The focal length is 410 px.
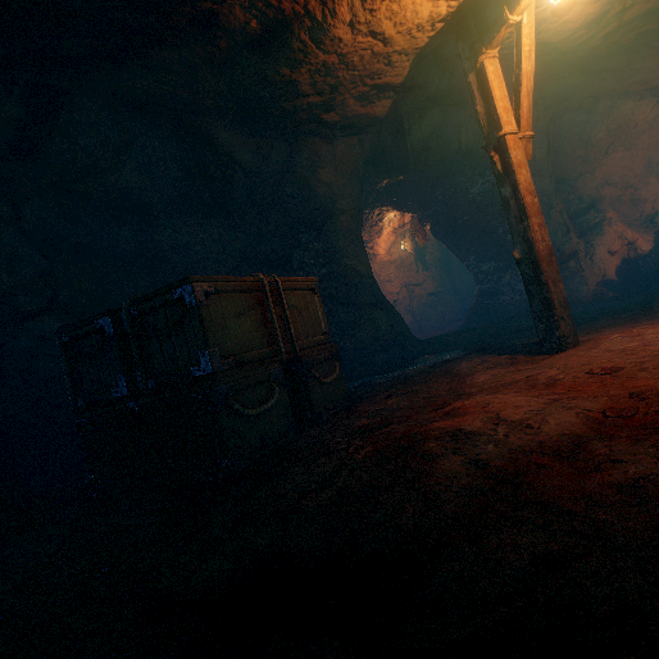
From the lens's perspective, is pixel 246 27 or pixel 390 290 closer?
pixel 246 27

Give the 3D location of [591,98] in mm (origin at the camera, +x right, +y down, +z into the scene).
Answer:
(6685, -5890, 10021)

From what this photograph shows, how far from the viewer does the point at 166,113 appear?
6.83 m

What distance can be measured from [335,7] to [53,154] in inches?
175

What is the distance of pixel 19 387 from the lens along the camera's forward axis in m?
5.89

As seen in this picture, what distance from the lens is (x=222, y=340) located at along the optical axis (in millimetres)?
3666

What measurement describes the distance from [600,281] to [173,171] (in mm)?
10941

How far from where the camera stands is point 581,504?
1.68 meters

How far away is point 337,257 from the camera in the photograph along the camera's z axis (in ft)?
28.2

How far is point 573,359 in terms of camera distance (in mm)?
4066

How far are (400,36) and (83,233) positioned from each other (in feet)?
19.4

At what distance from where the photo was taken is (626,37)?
6827 millimetres

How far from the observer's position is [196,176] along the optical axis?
768 centimetres

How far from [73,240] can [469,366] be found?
674 cm

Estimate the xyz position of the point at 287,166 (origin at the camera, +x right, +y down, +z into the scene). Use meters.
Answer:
(-0.85, -3.40, 8.53)

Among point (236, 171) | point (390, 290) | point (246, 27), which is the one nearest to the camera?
point (246, 27)

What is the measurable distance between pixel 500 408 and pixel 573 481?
1015mm

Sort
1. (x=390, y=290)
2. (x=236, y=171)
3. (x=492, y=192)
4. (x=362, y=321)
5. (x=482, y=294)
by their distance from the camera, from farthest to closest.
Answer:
(x=390, y=290) → (x=482, y=294) → (x=492, y=192) → (x=362, y=321) → (x=236, y=171)

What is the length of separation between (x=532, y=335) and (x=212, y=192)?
6.82m

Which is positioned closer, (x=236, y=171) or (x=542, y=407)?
(x=542, y=407)

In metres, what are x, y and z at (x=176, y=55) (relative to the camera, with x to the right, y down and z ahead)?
(-2.07, -3.72, 5.62)

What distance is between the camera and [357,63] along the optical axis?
19.5ft

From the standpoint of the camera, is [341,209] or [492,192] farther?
[492,192]
